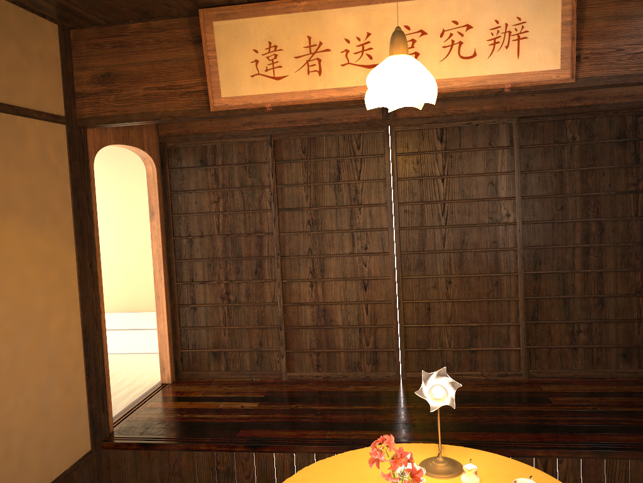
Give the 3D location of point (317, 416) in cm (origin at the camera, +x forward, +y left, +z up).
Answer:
(379, 3, -130)

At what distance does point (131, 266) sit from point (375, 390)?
479 cm

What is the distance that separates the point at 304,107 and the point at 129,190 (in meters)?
5.23

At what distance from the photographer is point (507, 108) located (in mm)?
4164

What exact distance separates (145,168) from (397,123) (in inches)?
81.0

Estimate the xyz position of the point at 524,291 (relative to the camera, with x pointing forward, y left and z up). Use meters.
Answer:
(4.23, -1.54, -0.50)

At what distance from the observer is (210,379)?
15.4 ft

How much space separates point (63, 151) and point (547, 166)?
3.36m

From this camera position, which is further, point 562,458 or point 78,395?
point 78,395

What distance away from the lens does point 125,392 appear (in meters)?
4.47

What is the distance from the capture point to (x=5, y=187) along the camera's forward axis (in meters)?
2.83

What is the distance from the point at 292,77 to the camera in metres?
3.19

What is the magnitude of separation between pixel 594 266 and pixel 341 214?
6.42ft

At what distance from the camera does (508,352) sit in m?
4.29

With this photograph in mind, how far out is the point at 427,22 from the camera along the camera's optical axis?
3.02 meters

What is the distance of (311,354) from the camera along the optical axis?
4.54 m

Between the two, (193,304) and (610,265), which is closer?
(610,265)

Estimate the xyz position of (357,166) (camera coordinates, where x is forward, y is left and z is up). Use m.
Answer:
(4.38, -0.28, 0.46)

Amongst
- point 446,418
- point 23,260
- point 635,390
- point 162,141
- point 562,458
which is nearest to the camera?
point 23,260

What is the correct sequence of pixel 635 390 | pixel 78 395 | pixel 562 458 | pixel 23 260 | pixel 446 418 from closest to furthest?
pixel 23 260 < pixel 562 458 < pixel 78 395 < pixel 446 418 < pixel 635 390

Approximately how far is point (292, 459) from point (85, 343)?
1454 mm

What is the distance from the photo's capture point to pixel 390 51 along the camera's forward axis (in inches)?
78.7

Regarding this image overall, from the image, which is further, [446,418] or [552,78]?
[446,418]
